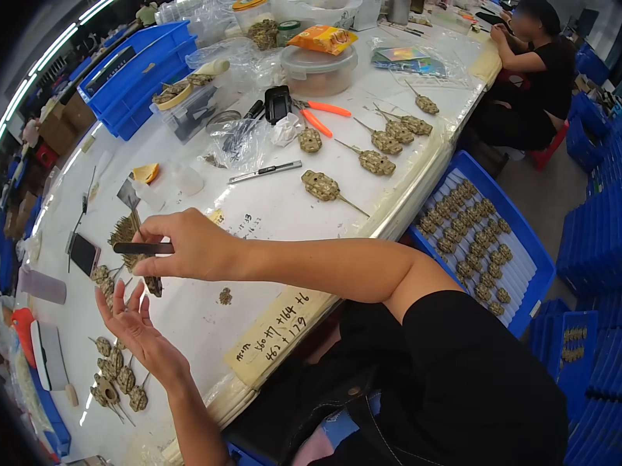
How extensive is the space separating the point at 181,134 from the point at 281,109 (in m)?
0.230

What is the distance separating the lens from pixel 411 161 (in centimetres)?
37.1

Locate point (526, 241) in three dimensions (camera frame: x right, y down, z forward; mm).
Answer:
(720, 30, 559)

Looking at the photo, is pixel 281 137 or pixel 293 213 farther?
pixel 281 137

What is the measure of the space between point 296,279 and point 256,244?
50 millimetres

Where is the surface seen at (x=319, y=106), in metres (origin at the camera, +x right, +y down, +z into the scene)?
(0.012, -0.255, 0.435)

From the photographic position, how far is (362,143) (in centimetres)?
39.1

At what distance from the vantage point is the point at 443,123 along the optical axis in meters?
0.401

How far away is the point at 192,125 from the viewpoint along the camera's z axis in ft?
1.455

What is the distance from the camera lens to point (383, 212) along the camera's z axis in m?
0.338

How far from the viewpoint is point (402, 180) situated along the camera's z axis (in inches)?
14.16

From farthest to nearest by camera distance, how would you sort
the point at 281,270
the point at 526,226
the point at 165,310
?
1. the point at 526,226
2. the point at 165,310
3. the point at 281,270

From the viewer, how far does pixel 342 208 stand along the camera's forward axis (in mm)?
353

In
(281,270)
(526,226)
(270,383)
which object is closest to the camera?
(281,270)

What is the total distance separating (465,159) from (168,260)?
843mm

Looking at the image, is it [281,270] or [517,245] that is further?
[517,245]

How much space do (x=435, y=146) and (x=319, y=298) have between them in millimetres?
335

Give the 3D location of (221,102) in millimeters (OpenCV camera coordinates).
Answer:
(-209, -292, 453)

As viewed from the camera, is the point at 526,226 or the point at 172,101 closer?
the point at 172,101

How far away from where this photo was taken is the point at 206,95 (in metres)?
0.464

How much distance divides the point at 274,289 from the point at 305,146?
237 millimetres

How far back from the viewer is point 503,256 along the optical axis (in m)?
0.559

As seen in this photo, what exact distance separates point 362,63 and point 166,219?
1.922ft
